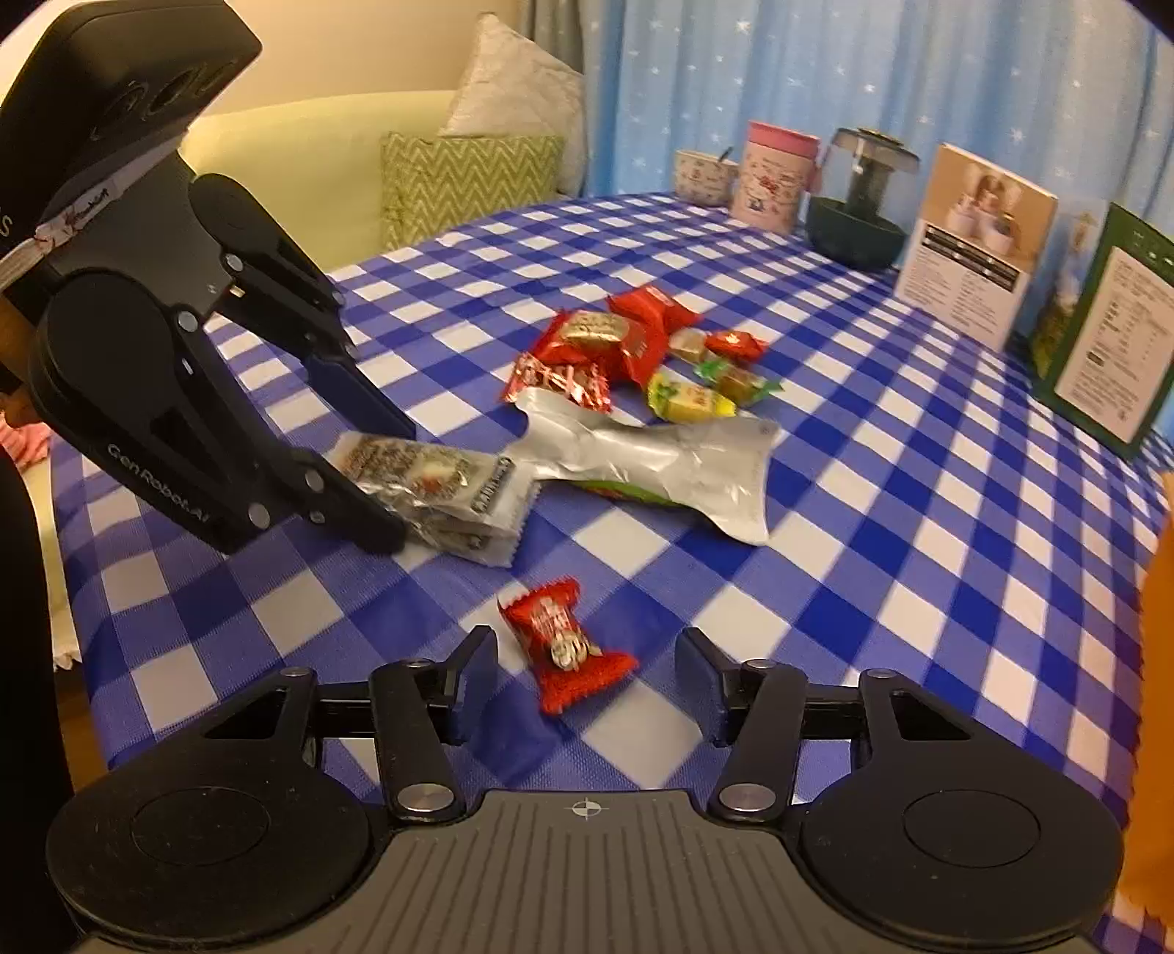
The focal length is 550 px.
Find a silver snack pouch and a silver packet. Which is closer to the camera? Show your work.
Silver snack pouch: at (467, 501), depth ≈ 18.7 cm
Silver packet: at (711, 465), depth ≈ 21.7 cm
Depths: 18.7 < 21.7
Closer to the camera: silver snack pouch
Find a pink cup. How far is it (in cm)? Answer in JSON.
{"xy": [776, 157], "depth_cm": 52.8}
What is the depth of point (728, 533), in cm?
21.0
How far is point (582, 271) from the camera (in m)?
0.402
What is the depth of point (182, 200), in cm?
12.3
